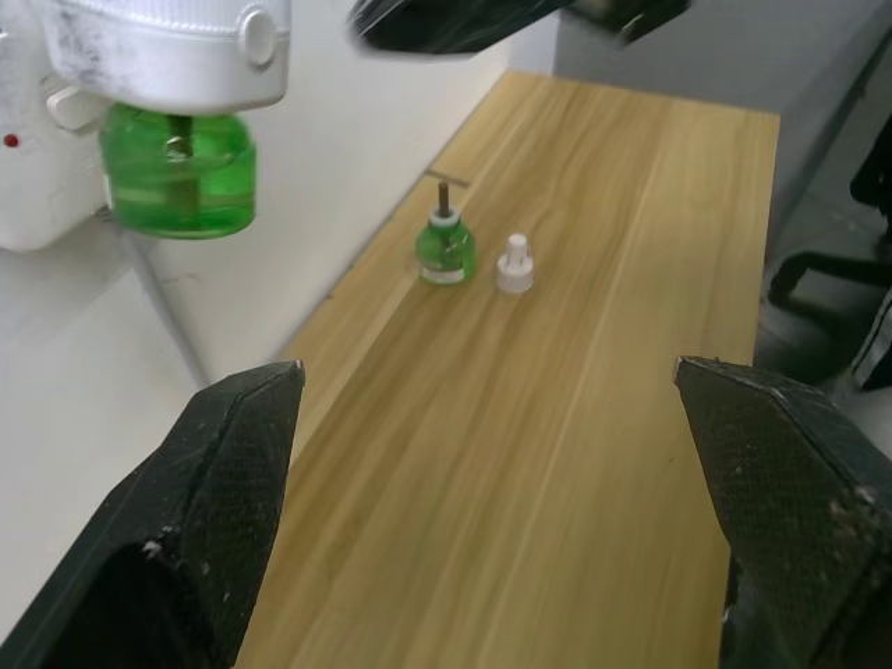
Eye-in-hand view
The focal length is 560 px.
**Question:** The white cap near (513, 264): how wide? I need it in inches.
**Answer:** approx. 1.0 in

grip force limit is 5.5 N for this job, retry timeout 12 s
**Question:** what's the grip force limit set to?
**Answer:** 5.5 N

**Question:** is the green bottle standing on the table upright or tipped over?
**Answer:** upright

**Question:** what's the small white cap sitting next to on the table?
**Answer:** a small green bottle

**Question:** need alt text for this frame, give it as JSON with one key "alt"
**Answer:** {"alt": "Gripper view of a wooden tabletop with a small green bottle and a white cap, and a white plug-in device holding green liquid at upper left"}

